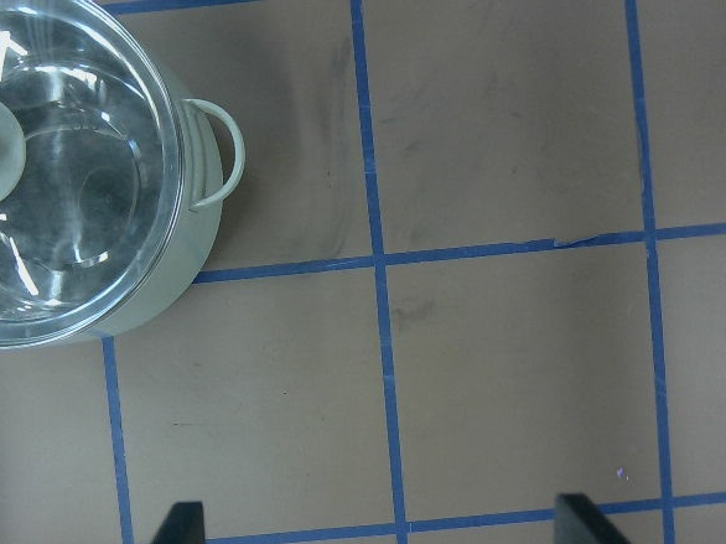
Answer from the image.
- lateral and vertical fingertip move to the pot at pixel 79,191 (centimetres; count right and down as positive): -20.2, -11.2
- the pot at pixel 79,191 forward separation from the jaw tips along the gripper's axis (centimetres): 28.1
